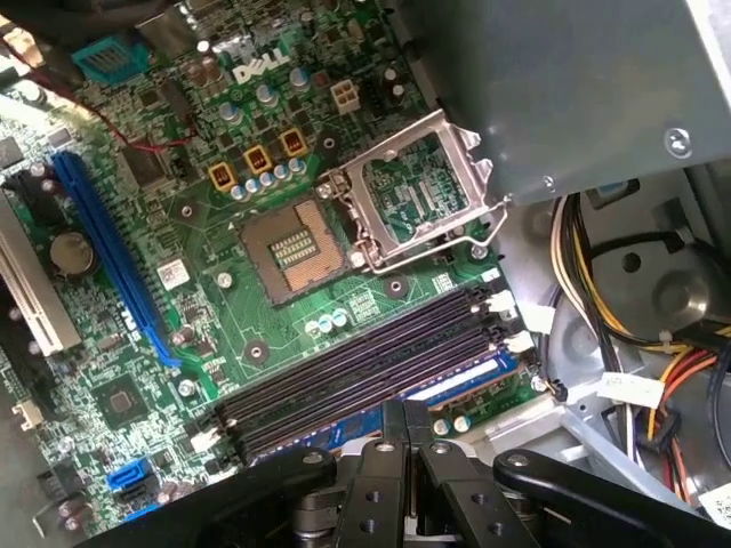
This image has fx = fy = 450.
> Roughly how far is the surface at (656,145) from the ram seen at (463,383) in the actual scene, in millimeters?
117mm.
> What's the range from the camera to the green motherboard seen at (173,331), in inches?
8.6in.
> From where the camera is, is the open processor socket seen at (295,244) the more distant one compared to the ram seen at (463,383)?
Yes.
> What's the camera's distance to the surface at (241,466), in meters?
0.213m.
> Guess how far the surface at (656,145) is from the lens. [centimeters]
9.5cm.
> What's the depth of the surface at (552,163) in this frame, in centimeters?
14.2cm.
